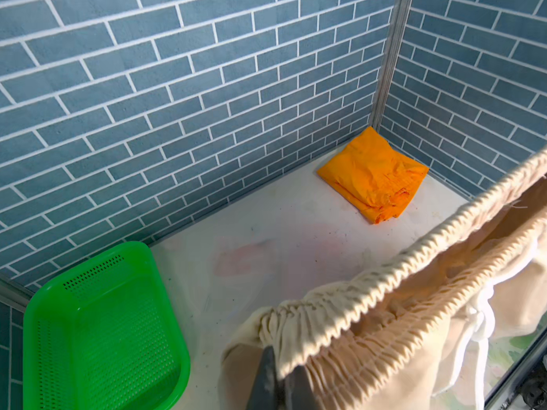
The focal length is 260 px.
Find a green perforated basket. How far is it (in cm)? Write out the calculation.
Location: (106, 356)
Edges: (24, 330), (180, 330)
Apparent size = 180 − 24 = 156 px
Actual size ≈ 32.1 cm
Depth = focal length × actual size ÷ apparent size = 260 × 32.1 ÷ 156 = 53.5 cm
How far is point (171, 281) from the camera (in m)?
0.683
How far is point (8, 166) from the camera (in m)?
0.483
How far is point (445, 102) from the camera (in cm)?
80.3
